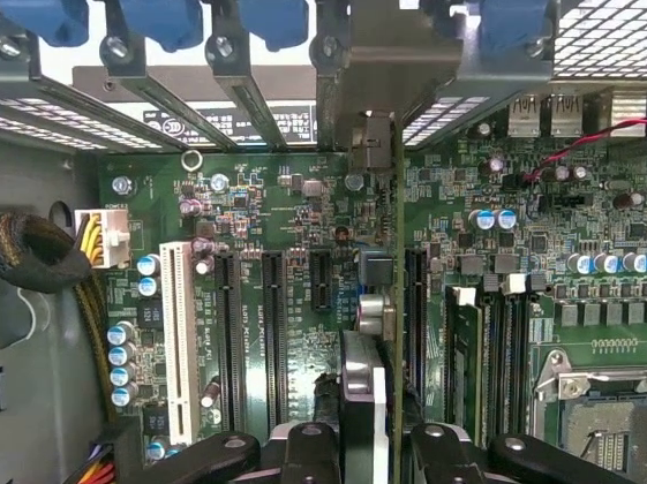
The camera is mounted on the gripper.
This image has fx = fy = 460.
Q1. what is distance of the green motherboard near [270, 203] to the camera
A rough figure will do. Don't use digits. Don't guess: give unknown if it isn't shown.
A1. Eight inches

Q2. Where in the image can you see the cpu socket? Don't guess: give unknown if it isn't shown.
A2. [616, 415]

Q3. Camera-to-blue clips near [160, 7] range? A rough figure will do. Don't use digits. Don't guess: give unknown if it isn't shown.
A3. Three inches

